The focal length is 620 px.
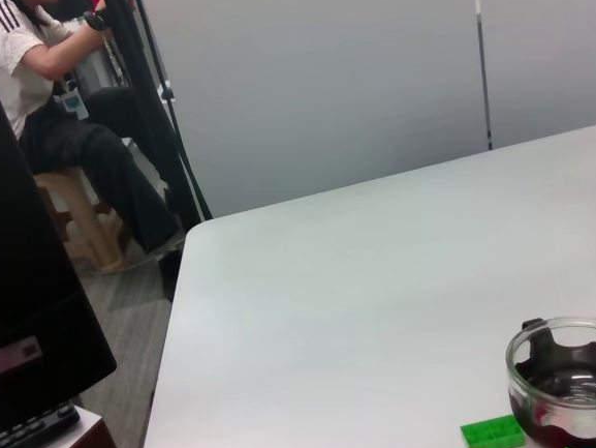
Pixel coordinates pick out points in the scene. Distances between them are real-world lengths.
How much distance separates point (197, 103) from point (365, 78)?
0.709ft

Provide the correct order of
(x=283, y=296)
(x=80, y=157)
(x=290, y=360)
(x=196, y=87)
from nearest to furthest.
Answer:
(x=290, y=360) < (x=283, y=296) < (x=196, y=87) < (x=80, y=157)

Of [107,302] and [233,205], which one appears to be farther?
[107,302]

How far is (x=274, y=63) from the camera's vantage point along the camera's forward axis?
0.776 meters

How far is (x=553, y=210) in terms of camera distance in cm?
55.5

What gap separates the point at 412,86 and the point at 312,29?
141 millimetres

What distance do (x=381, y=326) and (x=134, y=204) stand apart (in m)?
1.667

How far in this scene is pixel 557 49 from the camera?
0.745m

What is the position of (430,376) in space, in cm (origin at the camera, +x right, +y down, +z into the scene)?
(8.7, 10.0, 41.4)

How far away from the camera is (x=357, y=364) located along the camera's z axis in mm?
441

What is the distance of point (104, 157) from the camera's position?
195.3 centimetres

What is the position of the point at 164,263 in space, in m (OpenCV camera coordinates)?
(-0.426, 0.126, 1.999)

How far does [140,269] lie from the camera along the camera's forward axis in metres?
2.153

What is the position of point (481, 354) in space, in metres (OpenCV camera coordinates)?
(0.123, 0.087, 0.421)

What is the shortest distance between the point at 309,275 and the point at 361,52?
0.331 meters

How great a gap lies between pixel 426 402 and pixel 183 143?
55.6 cm

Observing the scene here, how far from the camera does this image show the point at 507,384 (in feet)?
1.287

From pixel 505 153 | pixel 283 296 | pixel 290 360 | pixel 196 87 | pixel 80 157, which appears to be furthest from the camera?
pixel 80 157

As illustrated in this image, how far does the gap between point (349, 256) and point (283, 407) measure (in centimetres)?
18.6

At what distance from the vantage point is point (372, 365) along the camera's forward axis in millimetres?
436

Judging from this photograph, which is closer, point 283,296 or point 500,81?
point 283,296

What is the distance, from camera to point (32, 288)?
0.600 m

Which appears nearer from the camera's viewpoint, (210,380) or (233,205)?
(210,380)
